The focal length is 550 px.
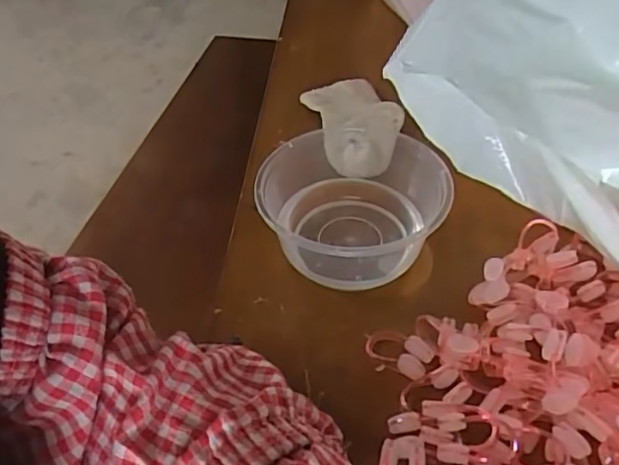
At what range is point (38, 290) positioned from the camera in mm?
239

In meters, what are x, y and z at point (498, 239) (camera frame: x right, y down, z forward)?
(0.128, 0.004, 0.395)

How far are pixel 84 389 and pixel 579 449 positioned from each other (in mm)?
227

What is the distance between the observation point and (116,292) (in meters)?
0.290

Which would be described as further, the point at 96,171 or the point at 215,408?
the point at 96,171

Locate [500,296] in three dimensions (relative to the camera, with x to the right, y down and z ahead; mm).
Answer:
(110, 37, 336)

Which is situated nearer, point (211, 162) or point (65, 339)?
point (65, 339)

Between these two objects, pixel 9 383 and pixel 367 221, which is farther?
pixel 367 221

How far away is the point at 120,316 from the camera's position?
277mm

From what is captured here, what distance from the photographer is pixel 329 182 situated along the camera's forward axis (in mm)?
395

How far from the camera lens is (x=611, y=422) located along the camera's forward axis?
10.95 inches

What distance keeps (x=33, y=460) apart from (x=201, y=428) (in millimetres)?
87

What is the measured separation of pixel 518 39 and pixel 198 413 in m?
0.249

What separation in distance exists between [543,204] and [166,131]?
0.657 meters

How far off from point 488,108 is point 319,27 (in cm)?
36.3

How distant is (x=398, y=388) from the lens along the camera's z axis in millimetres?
318

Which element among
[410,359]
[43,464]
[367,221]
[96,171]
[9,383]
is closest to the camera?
[9,383]

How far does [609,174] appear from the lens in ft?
0.938

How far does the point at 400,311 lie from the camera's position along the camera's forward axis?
1.151 feet

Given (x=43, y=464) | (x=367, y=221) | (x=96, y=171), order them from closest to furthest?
(x=43, y=464) < (x=367, y=221) < (x=96, y=171)

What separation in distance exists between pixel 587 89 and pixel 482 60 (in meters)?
0.053

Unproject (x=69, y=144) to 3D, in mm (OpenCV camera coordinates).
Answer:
(-694, -253, 1529)

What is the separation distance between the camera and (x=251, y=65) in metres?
0.993
